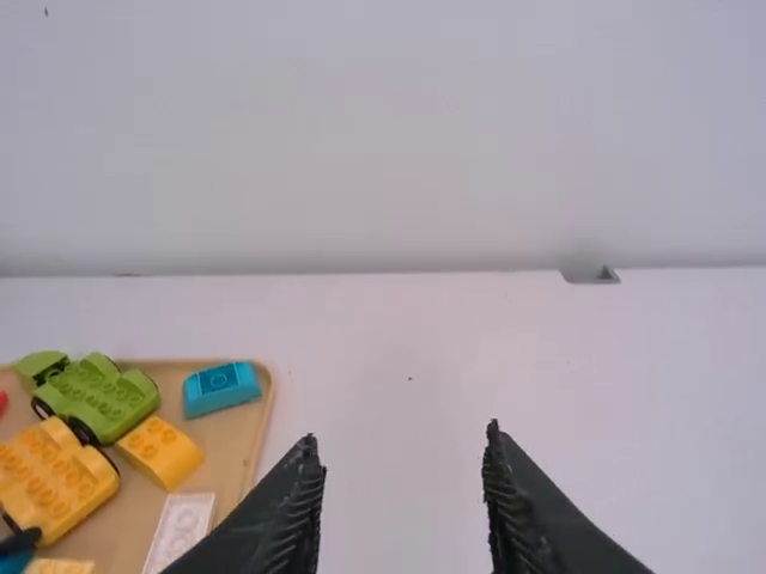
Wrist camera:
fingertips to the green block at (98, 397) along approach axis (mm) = 229
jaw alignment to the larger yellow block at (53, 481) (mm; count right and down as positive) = -229, +179
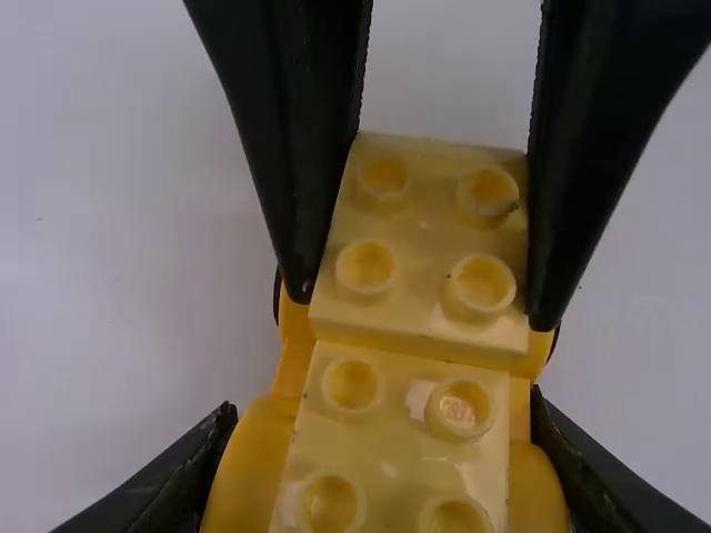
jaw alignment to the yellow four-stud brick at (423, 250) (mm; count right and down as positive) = +9, -45
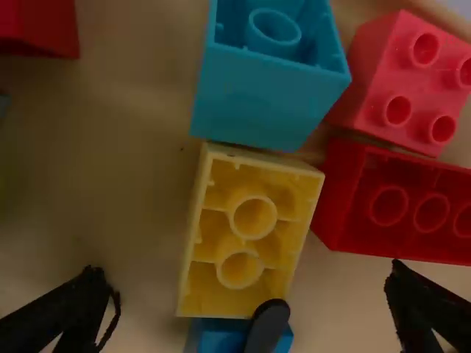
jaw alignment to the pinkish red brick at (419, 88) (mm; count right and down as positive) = +50, -60
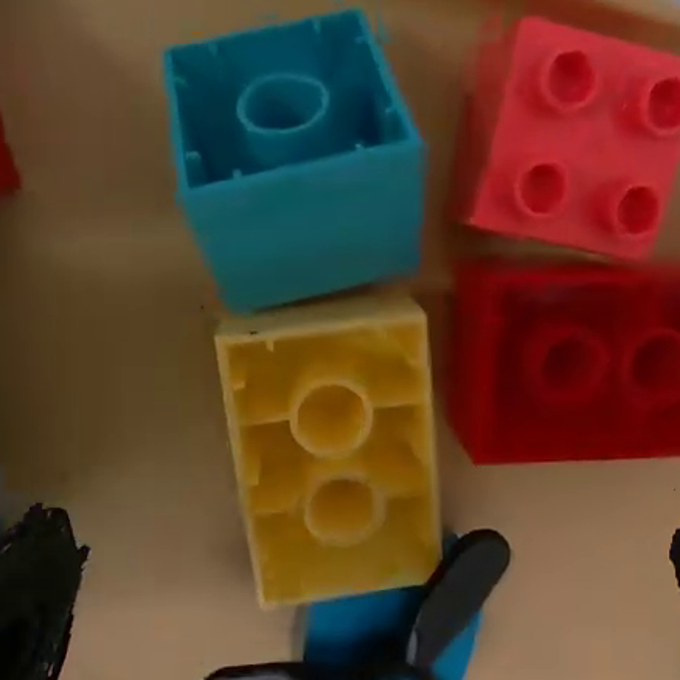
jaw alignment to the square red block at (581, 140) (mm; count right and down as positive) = +34, -56
